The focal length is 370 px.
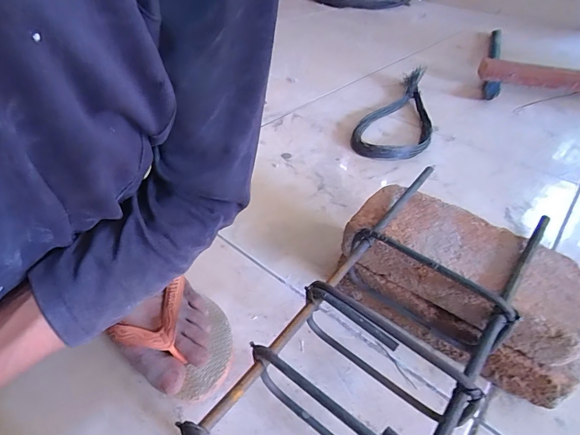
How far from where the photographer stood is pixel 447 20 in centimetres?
133.5

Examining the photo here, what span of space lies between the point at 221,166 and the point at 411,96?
0.728 metres

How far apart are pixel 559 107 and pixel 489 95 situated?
0.149 meters

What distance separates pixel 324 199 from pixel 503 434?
34.1 cm

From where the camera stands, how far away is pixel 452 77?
1046mm

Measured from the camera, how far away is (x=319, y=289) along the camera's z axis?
0.308 meters

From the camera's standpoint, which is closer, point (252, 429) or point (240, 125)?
point (240, 125)

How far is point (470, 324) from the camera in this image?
0.357 meters

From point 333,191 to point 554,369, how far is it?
347 millimetres

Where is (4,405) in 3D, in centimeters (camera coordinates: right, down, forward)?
(-24.2, 16.0, 29.4)

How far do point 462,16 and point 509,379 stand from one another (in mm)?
1327

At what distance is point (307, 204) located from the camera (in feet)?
1.824

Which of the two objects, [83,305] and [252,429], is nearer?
[83,305]

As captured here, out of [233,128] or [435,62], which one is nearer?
[233,128]

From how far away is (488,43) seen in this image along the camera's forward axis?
113.0 centimetres

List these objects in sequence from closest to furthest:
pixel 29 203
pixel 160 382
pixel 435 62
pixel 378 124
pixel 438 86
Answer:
1. pixel 29 203
2. pixel 160 382
3. pixel 378 124
4. pixel 438 86
5. pixel 435 62

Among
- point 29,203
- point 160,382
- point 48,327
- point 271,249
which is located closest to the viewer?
point 29,203

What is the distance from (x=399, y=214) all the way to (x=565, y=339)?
0.164 metres

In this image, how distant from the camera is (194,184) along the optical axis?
24.4 centimetres

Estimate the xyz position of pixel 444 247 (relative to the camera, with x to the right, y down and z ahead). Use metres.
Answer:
(0.144, 0.029, 0.369)

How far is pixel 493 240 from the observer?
1.258ft

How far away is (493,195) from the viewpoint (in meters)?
0.620

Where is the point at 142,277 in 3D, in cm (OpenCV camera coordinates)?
(-10.1, 4.1, 24.6)
